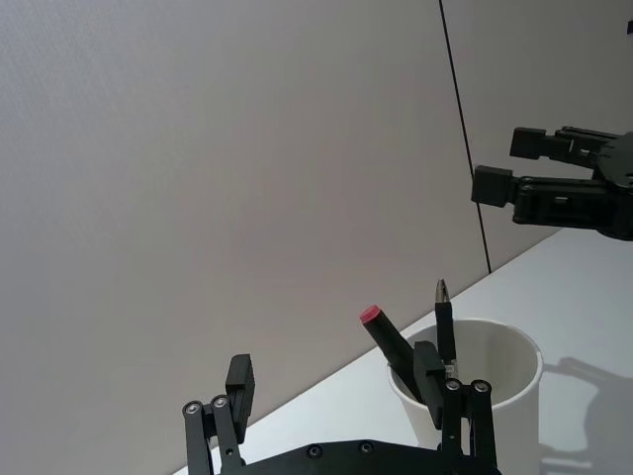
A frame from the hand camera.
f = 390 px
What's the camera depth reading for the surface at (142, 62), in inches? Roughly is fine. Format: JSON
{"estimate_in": 12}
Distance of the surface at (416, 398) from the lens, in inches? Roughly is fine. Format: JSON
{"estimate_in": 9}
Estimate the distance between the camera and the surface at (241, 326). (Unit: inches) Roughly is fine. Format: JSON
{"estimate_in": 14}
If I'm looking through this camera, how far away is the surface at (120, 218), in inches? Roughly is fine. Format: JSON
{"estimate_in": 12}
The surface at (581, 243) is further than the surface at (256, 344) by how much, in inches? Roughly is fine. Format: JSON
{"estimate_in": 6}
